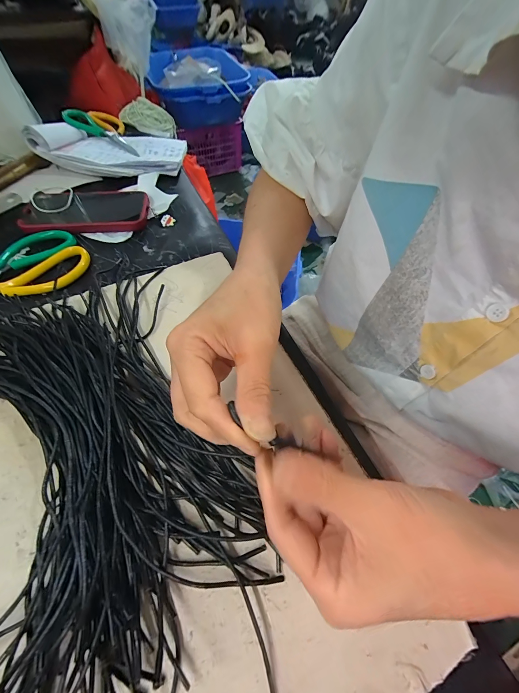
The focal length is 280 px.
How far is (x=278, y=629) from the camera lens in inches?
6.64

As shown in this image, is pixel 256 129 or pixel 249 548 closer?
pixel 249 548

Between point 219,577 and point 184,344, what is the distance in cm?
15.4

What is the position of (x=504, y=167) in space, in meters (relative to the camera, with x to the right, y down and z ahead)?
(0.135, -0.099, 0.152)

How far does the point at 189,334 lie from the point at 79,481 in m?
0.13

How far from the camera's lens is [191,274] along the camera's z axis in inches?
12.61

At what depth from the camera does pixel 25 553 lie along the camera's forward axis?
0.18 m

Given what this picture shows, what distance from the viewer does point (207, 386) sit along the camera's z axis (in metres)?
0.15

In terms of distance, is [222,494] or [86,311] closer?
[222,494]

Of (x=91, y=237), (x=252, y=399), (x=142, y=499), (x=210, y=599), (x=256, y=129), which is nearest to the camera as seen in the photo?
(x=252, y=399)

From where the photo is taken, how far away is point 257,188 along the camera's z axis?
271mm

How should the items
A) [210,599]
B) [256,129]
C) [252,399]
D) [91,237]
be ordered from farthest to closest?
[91,237]
[256,129]
[210,599]
[252,399]

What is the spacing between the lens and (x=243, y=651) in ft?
0.54

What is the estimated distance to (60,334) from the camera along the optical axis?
10.01 inches

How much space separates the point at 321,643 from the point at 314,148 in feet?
1.20

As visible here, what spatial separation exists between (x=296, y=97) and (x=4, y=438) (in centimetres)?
37.5

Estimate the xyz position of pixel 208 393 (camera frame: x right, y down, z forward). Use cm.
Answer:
(-2.8, 2.6, 14.9)

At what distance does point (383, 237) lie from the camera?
226 mm

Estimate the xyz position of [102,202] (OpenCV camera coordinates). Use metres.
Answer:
(-0.245, -0.224, 0.429)

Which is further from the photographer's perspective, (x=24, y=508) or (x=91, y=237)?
(x=91, y=237)

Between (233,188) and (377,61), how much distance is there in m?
1.98

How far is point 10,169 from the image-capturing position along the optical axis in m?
0.43

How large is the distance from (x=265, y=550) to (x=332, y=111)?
33.6cm
